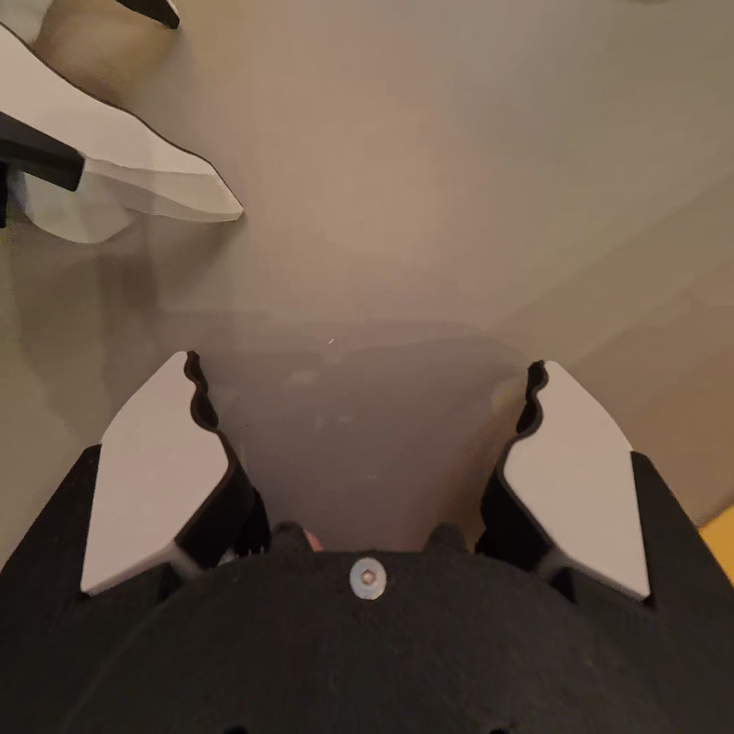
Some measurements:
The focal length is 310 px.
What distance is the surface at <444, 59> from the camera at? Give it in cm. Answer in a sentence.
Its depth is about 14.9 cm.

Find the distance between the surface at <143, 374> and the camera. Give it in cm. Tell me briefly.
Approximately 13.1 cm.

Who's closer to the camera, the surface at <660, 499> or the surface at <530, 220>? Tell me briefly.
The surface at <660, 499>, I think.

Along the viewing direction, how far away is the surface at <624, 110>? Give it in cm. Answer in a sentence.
It's 15.2 cm away.

